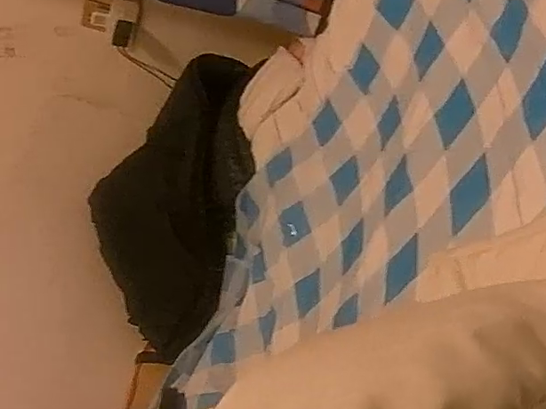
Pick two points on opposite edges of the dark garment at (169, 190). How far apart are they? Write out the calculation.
Real span ≈ 57.9 cm
Edges: (134, 325), (205, 54)
Apparent span = √((205 - 134)² + (325 - 54)²) = 280 px
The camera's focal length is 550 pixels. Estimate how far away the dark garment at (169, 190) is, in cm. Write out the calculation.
Distance from the camera = focal length × real span / apparent span = 550 × 57.9 / 280 = 113.7 cm
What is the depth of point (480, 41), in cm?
44.3
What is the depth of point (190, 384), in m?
0.902
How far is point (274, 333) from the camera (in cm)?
80.7
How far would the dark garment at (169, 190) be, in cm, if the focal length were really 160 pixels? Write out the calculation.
Distance from the camera = focal length × real span / apparent span = 160 × 57.9 / 280 = 33.1 cm
